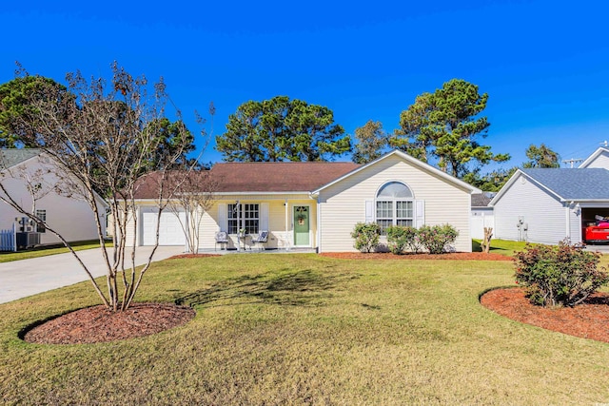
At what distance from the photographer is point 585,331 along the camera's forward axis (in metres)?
4.84

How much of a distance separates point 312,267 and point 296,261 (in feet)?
4.37

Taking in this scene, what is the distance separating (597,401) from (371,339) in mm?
2256

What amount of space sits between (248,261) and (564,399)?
9.93 metres

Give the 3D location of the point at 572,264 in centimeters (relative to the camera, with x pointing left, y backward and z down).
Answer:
(-442, -561, 102)

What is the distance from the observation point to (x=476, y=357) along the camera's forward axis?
3.96 meters

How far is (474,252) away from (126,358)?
45.2ft

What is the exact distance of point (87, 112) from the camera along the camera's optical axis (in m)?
5.06

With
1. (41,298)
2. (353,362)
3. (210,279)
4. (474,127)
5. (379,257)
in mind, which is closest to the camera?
(353,362)

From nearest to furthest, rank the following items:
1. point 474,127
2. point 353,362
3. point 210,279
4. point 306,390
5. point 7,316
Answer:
point 306,390 < point 353,362 < point 7,316 < point 210,279 < point 474,127

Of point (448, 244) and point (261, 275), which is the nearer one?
point (261, 275)

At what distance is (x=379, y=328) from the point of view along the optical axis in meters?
4.93

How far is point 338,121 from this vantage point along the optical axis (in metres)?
34.3

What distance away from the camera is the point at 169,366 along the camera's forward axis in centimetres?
371

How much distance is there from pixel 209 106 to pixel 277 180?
1120 centimetres

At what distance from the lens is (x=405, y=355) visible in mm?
4000

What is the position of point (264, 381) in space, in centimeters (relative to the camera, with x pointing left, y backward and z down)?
(40, -338, 178)

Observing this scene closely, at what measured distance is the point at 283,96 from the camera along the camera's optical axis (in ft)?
113

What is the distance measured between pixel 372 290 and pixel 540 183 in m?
16.9

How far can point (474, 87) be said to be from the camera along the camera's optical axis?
3073 centimetres

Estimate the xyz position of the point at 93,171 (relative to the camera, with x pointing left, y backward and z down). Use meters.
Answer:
(4.33, -6.98, -0.64)

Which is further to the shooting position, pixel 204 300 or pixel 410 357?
pixel 204 300
